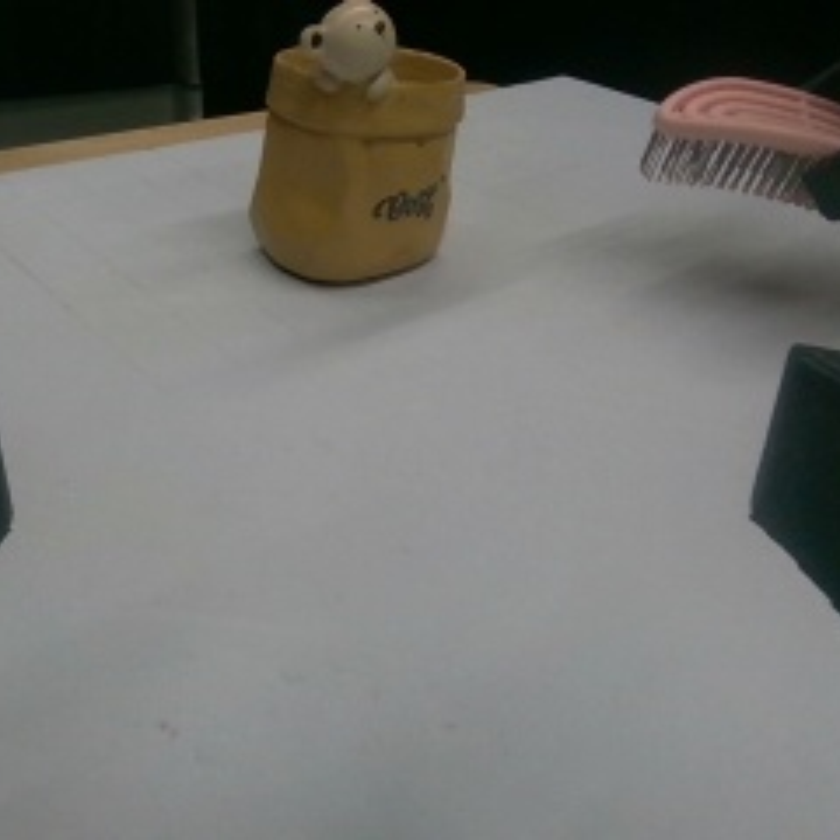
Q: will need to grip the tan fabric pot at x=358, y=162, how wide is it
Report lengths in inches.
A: 2.9 inches
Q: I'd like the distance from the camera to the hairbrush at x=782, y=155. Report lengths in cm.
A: 29.4 centimeters
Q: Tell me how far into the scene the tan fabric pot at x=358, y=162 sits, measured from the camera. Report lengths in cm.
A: 28.1 centimeters
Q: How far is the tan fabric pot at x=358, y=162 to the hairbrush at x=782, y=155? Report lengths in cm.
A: 16.6 centimeters
